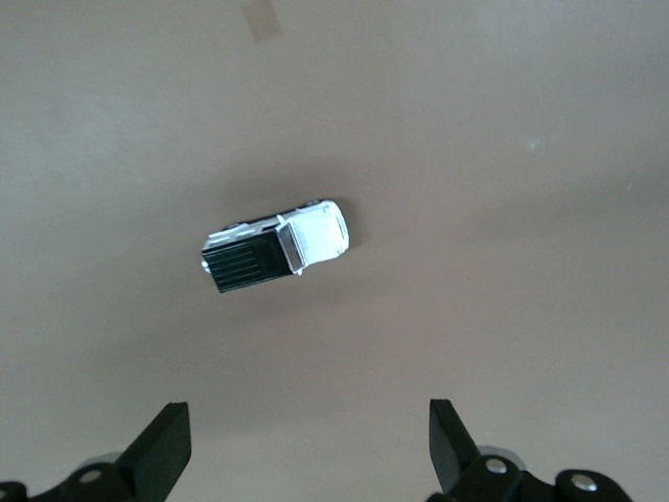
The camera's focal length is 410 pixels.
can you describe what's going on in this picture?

a small white toy vehicle with a black back section sits on a plain, greyish-beige surface, seen from above. two black gripper fingers poke in from the bottom of the view, open and not holding anything. there's also a small tan patch, maybe tape, near the top edge.

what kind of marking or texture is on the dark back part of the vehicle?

it has thin parallel ridges running along it.

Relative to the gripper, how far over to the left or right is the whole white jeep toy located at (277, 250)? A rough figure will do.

0.04 m to the left.

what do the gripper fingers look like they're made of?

they look like black plastic or dark-coated metal, with shiny metal screws or pins at the joints.

